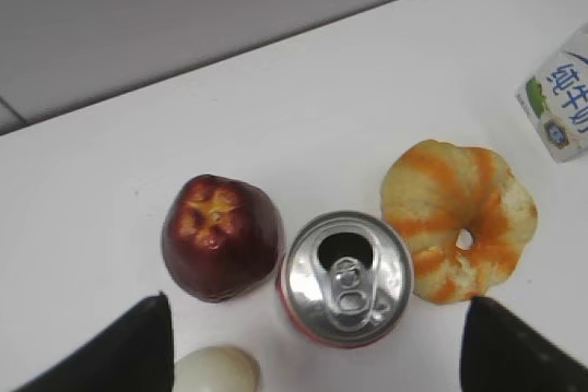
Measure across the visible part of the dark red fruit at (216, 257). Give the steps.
True size ≈ 7.3 cm
Edge pixels: (202, 300), (242, 182)
Apparent size = √((242 - 202)² + (300 - 182)²) = 125 px
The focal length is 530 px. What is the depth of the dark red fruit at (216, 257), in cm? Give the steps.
Depth = focal length × true size / apparent size = 530 × 7.3 / 125 = 31.0 cm
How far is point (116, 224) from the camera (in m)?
0.357
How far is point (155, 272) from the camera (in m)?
0.351
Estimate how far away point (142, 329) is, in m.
0.100
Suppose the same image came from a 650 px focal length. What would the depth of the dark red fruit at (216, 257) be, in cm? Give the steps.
Depth = focal length × true size / apparent size = 650 × 7.3 / 125 = 38.0 cm
